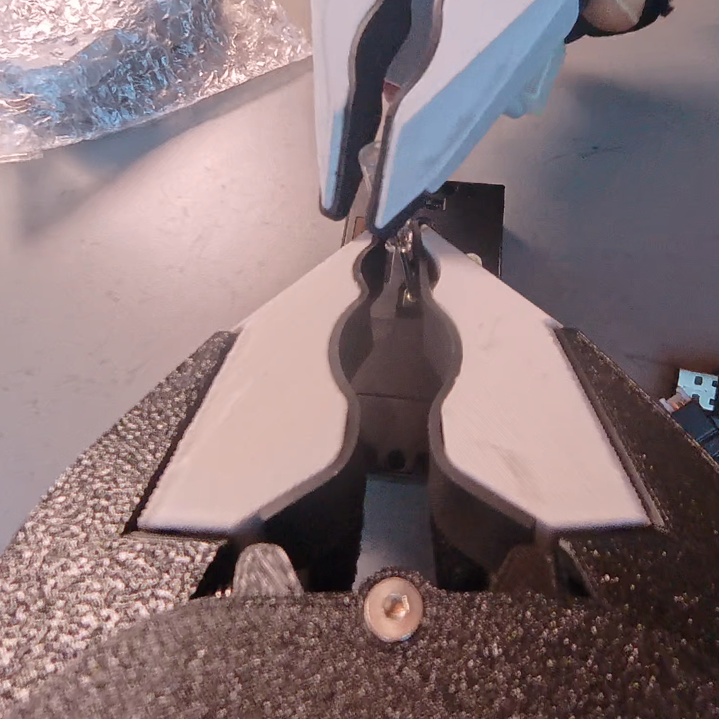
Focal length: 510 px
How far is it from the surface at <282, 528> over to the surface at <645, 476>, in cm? 4.9
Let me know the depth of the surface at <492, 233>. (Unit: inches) 6.2
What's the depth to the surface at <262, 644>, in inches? 2.2
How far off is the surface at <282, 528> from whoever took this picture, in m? 0.070
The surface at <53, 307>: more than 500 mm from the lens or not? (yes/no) no
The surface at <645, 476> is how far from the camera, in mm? 70
